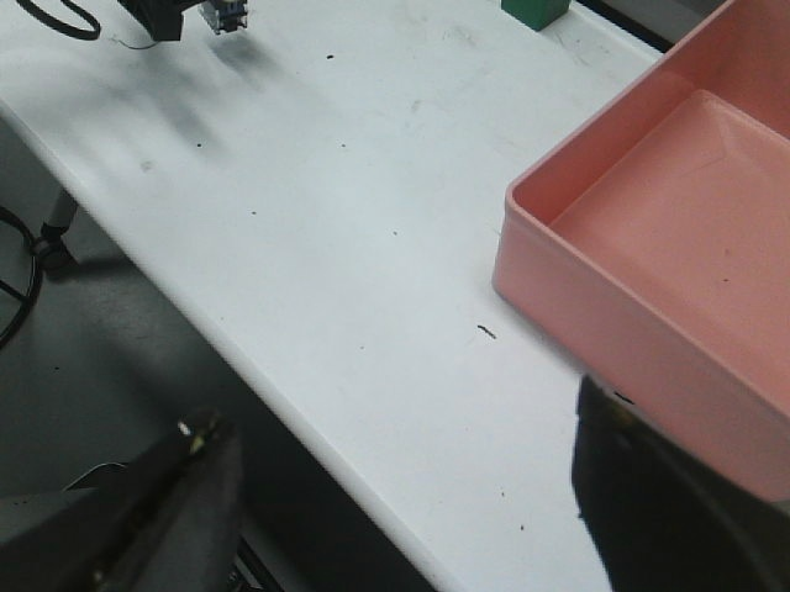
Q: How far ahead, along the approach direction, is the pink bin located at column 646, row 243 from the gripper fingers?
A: Roughly 34.2 centimetres ahead of the tips.
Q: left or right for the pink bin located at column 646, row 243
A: Should be right.
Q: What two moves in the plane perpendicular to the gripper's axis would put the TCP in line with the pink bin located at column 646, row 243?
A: It's 18.5 centimetres to the right and 6.3 centimetres down in the gripper's frame.
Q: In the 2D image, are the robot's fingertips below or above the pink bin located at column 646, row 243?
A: In the 2D image, the robot's fingertips are below the pink bin located at column 646, row 243.
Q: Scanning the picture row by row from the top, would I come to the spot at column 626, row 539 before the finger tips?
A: No.
